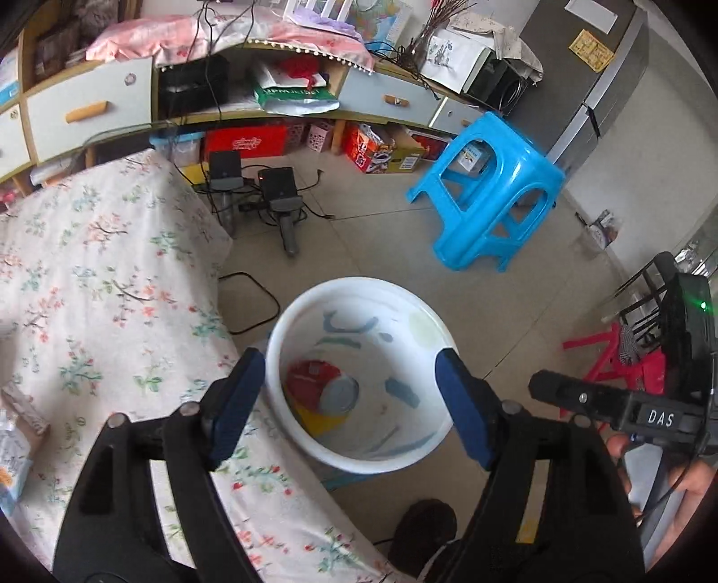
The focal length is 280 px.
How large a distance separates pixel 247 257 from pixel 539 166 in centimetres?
82.5

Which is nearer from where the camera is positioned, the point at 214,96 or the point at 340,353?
the point at 340,353

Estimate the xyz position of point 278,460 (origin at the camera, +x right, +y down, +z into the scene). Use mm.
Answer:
(-48, 123, 156)

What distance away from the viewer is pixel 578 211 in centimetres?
224.0

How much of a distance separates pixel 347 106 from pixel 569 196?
118.07 inches

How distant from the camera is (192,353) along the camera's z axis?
0.580 ft

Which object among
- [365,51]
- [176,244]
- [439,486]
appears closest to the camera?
[176,244]

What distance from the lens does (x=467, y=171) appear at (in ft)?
4.812

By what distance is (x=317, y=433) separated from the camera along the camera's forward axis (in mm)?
323

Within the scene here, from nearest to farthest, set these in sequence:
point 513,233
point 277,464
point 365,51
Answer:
point 277,464 < point 365,51 < point 513,233

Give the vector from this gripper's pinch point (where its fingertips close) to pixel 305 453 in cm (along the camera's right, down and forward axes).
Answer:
(-3.3, 9.8, 5.1)

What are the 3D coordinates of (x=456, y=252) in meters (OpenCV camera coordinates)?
(0.340, -0.093, 0.822)

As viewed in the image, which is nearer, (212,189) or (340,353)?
(340,353)

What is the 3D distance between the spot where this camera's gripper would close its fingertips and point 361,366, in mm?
277

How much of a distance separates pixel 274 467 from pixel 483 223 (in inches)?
31.49

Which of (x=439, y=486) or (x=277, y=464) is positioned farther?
(x=439, y=486)

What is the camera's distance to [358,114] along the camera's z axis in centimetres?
83.1

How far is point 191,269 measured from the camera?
0.717 ft

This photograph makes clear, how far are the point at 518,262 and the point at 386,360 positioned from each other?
1008 mm

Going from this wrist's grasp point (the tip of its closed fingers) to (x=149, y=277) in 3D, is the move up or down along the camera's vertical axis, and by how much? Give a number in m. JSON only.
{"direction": "up", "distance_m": 0.038}

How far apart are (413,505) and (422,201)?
1000mm

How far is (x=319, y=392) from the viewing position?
14.16 inches

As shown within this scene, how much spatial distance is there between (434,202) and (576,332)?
953mm

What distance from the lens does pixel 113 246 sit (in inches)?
7.49

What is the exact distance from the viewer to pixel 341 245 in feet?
2.442

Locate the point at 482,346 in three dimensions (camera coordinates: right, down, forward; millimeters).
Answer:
(383, 186, 712)

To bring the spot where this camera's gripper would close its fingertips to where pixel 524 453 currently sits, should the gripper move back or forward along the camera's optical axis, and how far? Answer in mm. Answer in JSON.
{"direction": "back", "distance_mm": 82}
